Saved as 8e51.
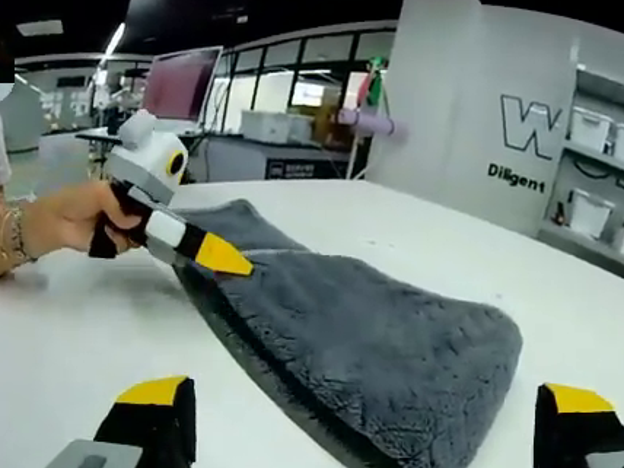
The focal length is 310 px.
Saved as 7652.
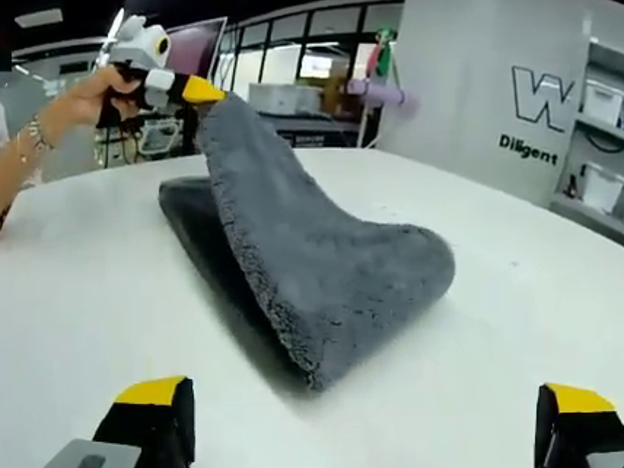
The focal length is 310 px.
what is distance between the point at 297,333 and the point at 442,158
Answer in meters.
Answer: About 2.63 meters
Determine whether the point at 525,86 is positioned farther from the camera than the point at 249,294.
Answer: Yes
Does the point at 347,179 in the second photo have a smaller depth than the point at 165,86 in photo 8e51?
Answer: Yes
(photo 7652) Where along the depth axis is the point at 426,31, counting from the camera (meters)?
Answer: About 2.18 meters
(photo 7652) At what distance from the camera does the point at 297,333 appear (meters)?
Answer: About 0.17 meters
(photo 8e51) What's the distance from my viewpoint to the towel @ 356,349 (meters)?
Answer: About 0.20 meters
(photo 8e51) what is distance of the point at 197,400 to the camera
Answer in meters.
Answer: About 0.18 meters
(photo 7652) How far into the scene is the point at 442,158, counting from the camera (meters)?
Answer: About 2.44 meters
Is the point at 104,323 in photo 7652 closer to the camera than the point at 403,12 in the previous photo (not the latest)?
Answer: Yes
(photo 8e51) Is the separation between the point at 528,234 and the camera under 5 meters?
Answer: Yes
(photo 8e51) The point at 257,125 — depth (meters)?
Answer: About 2.35 meters
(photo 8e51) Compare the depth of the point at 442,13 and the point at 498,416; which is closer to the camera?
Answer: The point at 498,416
